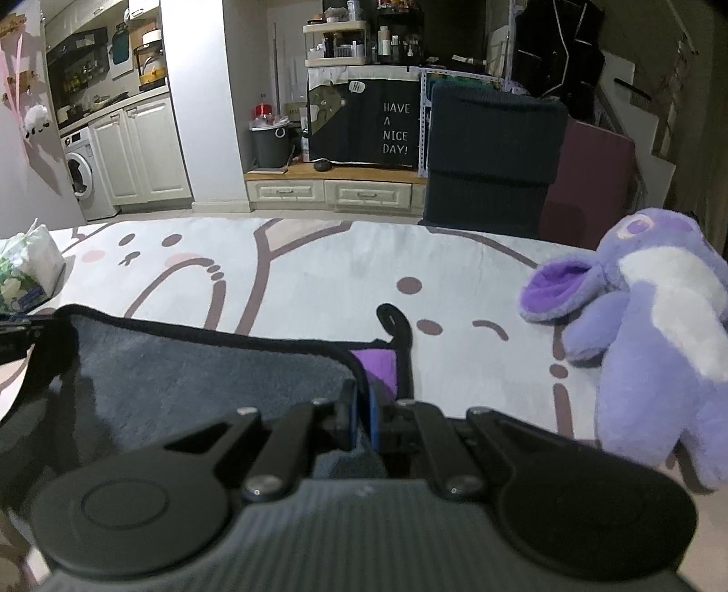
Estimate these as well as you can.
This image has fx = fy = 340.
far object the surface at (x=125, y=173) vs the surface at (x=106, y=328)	The surface at (x=125, y=173).
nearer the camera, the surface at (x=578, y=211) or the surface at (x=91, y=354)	The surface at (x=91, y=354).
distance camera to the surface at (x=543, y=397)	0.6 feet.
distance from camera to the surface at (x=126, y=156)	5.9 feet.
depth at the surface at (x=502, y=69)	4.1 feet.
